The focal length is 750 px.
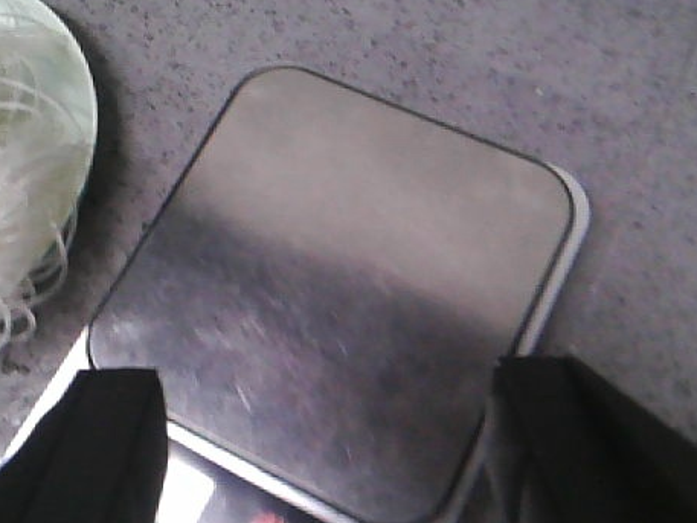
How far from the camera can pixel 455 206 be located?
0.887ft

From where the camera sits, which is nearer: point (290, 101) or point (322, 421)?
point (322, 421)

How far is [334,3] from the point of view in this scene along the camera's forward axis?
13.34 inches

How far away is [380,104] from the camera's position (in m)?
0.283

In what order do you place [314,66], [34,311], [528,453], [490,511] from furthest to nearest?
[314,66] > [34,311] > [490,511] > [528,453]

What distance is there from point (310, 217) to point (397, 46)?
10.7cm

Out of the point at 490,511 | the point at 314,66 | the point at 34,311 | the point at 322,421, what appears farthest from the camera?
the point at 314,66

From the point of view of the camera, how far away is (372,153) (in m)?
0.277

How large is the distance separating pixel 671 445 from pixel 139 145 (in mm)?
274

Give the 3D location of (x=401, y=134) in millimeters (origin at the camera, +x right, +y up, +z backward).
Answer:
(20, 47, -278)

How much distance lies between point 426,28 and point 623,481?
0.278 metres

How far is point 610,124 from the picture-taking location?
1.047 feet

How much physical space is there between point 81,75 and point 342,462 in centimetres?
19.1

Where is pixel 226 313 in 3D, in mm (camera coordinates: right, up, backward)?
(-43, -18, -262)

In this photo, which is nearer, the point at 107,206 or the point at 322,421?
the point at 322,421

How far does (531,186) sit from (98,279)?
173 millimetres

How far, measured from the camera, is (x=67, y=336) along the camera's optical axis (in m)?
0.296

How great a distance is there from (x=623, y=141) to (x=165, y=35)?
20.5 centimetres

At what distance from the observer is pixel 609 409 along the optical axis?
0.095 m

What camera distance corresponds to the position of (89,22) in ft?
1.112

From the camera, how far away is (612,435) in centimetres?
9.3

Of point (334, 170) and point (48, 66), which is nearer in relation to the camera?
point (334, 170)

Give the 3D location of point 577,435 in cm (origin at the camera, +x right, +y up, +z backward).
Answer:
(2.8, -2.1, -9.6)
